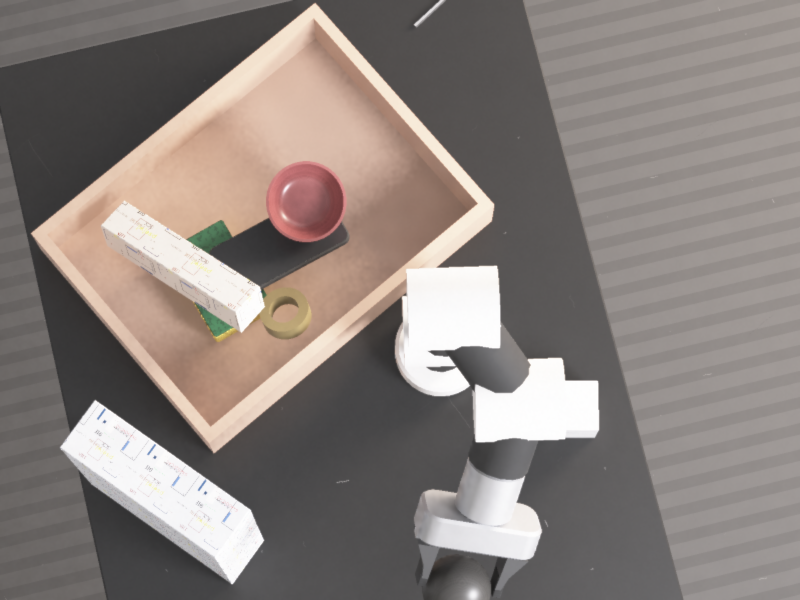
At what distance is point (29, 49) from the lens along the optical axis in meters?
3.81

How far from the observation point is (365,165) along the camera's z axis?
110.23 inches

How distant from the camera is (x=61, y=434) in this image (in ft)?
12.09

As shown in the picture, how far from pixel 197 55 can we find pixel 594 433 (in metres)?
0.62

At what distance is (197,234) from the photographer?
2.75 metres

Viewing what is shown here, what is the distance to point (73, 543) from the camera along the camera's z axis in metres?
3.65

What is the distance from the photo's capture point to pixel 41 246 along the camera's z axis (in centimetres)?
272.0

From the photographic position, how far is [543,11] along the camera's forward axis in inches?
150.41

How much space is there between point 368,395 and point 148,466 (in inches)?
14.29

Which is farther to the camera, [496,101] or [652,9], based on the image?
[652,9]

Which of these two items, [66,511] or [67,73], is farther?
[66,511]

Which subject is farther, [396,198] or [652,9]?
[652,9]

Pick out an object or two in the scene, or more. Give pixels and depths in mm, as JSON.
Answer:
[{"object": "box", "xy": [163, 492], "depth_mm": 2456}]

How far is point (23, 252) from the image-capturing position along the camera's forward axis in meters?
3.74

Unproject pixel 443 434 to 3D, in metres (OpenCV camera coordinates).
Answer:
(0.047, 0.147, 2.741)

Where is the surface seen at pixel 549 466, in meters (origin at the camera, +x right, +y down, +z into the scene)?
(0.162, 0.181, 2.735)

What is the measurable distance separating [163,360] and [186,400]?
0.318ft

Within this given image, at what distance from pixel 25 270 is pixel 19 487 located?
324 millimetres
